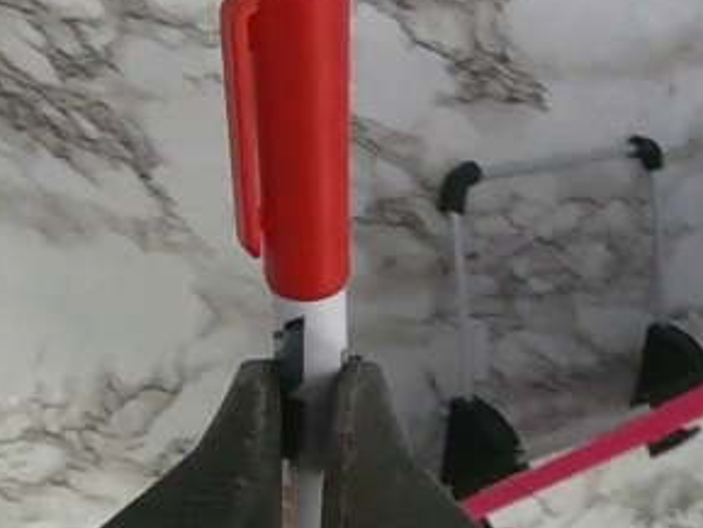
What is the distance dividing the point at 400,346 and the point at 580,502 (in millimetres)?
178

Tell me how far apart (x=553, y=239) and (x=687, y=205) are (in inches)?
4.62

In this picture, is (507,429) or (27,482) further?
(507,429)

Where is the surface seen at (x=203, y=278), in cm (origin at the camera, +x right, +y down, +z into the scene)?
(-5.2, 0.5, 37.2)

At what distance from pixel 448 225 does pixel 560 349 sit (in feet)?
0.37

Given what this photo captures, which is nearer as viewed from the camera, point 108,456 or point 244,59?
point 244,59

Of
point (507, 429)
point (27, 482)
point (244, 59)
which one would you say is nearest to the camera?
point (244, 59)

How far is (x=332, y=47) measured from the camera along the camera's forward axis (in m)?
0.12

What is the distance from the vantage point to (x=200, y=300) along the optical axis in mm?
373

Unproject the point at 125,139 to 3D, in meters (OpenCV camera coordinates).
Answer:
(-0.073, -0.040, 0.342)

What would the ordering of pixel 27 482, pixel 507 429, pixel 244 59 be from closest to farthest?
1. pixel 244 59
2. pixel 27 482
3. pixel 507 429

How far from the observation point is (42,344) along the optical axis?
1.101 ft

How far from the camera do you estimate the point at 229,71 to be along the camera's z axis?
0.396ft

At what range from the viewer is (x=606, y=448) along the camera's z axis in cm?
24.8

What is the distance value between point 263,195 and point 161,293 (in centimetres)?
24.3

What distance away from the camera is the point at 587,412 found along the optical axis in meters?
0.55

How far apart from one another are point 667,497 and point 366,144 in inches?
13.07

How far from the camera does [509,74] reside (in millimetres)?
461

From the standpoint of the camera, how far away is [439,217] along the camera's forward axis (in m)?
0.45

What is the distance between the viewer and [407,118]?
1.392 feet

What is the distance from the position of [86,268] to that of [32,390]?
0.04m

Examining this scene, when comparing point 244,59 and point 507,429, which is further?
point 507,429

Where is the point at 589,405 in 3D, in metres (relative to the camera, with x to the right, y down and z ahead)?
(0.124, 0.073, 0.547)
